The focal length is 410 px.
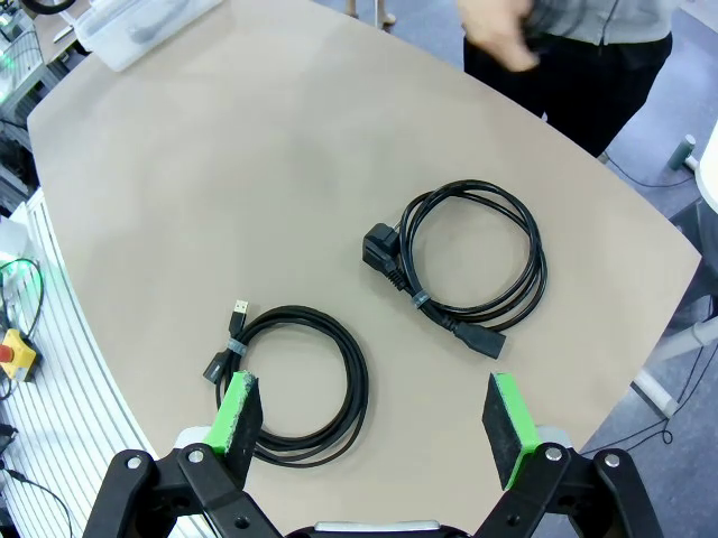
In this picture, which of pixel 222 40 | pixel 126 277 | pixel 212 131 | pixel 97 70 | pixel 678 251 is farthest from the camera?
pixel 97 70

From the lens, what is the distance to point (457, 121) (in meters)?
0.466

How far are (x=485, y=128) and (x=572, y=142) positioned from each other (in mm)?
111

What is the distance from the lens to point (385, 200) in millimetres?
441

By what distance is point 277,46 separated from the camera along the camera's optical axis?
0.579m

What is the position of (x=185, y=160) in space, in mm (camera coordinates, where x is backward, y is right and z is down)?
(-516, -245, -164)

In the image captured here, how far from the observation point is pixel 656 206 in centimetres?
129.4

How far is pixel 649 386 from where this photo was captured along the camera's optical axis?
1.057 m

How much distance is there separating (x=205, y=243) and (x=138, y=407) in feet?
0.689

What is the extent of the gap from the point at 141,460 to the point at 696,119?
7.520ft

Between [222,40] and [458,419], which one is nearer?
[458,419]

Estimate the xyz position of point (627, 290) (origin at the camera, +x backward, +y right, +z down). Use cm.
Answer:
(-36.2, 28.0, 1.4)

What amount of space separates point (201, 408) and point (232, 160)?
31.1cm

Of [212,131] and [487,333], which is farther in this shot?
[212,131]

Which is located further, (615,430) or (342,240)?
(615,430)

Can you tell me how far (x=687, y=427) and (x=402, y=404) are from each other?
1313mm

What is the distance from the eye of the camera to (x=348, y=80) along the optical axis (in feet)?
1.705

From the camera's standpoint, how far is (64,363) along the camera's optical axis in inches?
23.92

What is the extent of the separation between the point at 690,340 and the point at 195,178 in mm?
1063

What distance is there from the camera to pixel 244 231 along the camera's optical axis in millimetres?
457

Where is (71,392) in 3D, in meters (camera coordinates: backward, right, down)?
(-0.584, -0.526, 0.209)

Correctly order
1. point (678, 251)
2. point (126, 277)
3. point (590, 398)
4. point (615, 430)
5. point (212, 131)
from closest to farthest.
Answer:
point (590, 398)
point (678, 251)
point (126, 277)
point (212, 131)
point (615, 430)

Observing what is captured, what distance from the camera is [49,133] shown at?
63.7cm
